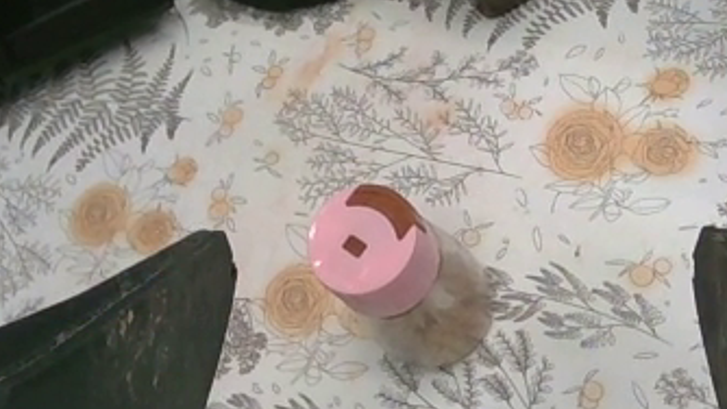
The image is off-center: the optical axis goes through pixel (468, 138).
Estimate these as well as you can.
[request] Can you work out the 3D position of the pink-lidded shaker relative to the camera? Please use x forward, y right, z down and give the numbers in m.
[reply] (0.344, -0.021, 0.059)
